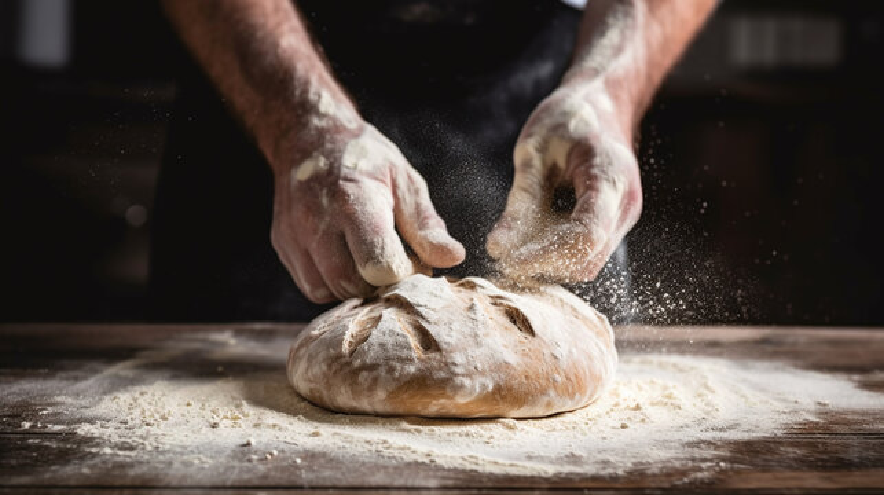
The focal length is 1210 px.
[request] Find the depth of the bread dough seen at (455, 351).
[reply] About 793 millimeters.
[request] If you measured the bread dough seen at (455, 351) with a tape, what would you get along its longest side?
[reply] Best guess, 215 millimeters.
